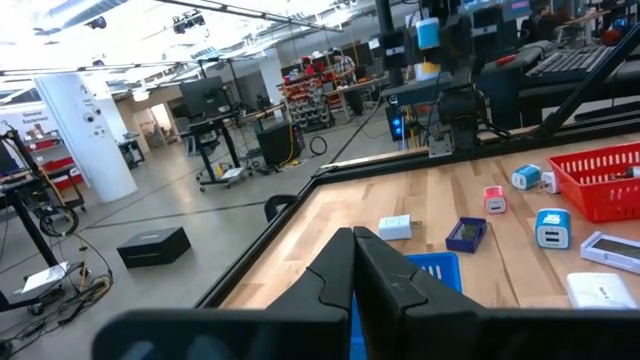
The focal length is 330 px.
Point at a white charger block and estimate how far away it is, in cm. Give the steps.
Location: (394, 226)
Endpoints: (378, 229), (410, 226)
Apparent span = √((410 − 378)² + (229 − 226)²) = 32 px
Real span ≈ 4.8 cm
Distance = focal length × real span ÷ apparent span = 330 × 4.8 ÷ 32 = 49.5 cm
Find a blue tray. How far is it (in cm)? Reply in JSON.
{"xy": [438, 263], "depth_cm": 31.5}
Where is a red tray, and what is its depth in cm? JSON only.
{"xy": [605, 198], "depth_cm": 37.2}
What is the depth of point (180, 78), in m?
5.025
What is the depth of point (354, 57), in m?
4.926
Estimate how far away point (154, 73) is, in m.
4.935
